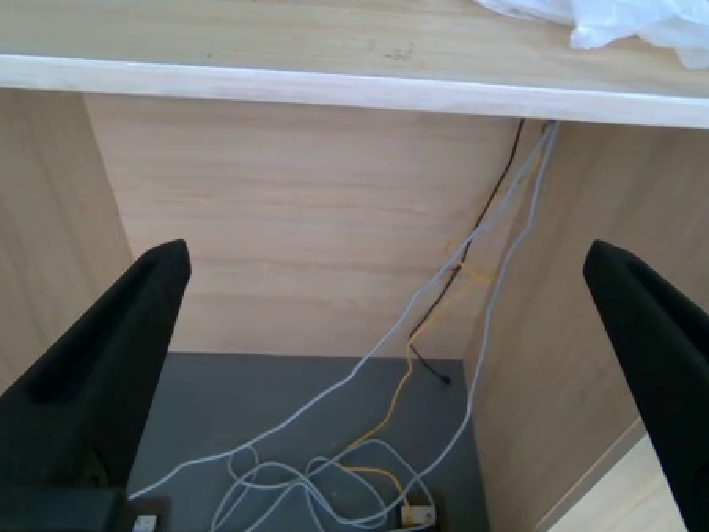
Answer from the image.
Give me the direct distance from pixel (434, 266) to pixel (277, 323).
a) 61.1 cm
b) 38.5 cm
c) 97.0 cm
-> b
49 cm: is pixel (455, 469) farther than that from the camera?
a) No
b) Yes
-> b
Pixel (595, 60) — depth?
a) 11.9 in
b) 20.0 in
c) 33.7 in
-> a
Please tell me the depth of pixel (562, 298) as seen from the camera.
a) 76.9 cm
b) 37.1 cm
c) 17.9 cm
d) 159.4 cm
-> a
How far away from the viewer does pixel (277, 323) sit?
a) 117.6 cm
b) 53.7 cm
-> a
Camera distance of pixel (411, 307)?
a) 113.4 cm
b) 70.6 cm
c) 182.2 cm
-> a
